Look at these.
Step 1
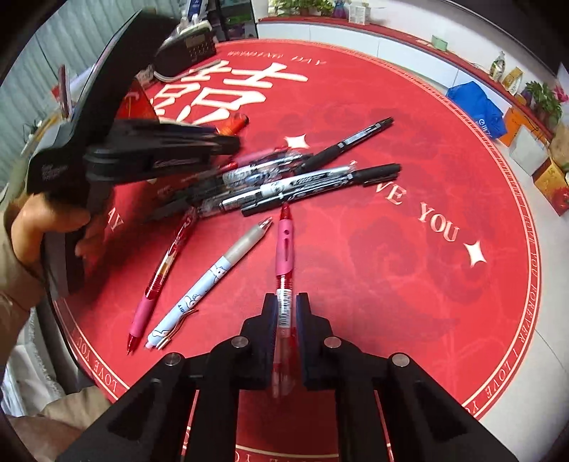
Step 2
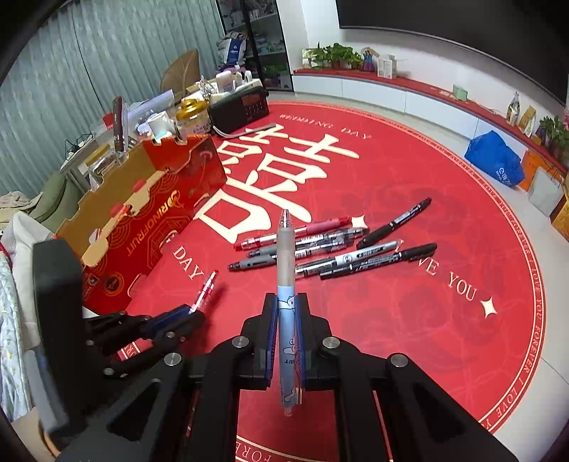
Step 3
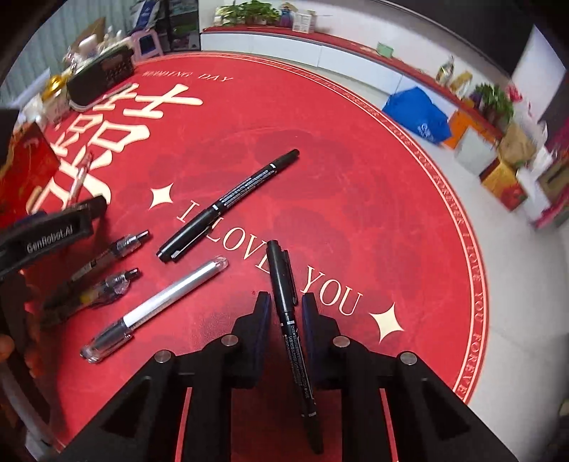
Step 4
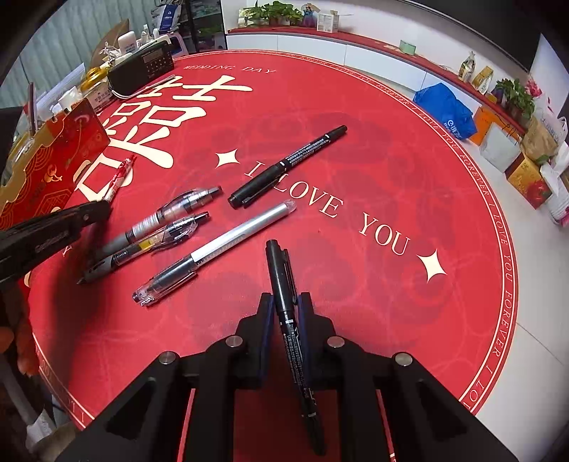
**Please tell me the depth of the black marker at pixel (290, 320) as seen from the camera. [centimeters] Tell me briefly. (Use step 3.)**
Depth: 11.3 cm.

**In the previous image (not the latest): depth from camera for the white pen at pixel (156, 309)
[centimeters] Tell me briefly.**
11.3 cm from the camera.

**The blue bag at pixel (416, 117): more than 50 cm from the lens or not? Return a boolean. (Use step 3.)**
true

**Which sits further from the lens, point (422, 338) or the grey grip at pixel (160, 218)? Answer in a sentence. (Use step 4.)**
The farther one is the grey grip at pixel (160, 218).

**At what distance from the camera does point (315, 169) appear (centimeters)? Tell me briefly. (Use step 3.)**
Somewhere near 18.2 cm.

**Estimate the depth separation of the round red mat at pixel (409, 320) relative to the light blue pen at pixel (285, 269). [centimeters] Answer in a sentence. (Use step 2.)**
The round red mat at pixel (409, 320) sits 5.5 cm further back.

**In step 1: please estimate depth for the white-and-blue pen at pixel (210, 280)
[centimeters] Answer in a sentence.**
The depth is 14.2 cm.

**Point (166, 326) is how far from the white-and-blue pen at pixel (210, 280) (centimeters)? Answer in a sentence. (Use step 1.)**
That's roughly 4.8 cm.

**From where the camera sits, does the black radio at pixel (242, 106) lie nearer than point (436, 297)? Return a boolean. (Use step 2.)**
false

